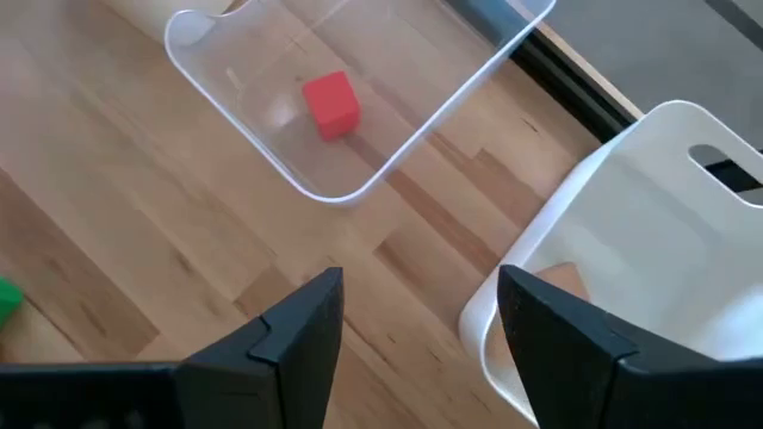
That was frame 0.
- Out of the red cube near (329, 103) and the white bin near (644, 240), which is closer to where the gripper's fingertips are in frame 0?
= red cube
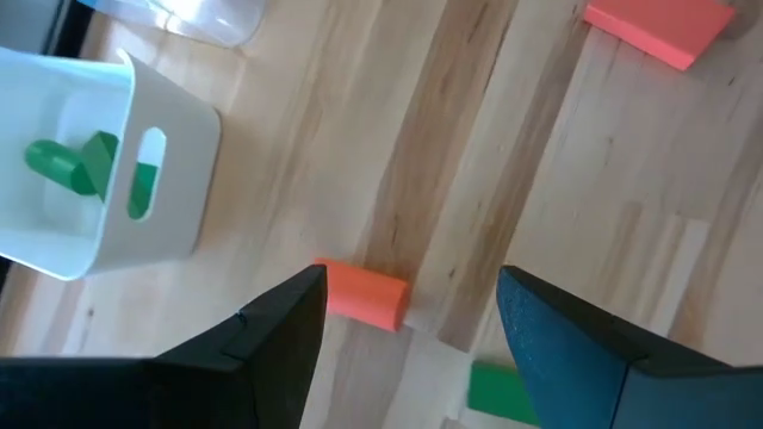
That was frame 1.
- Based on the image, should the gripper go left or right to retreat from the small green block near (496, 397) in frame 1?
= left
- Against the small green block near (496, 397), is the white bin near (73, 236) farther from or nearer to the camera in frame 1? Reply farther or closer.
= farther
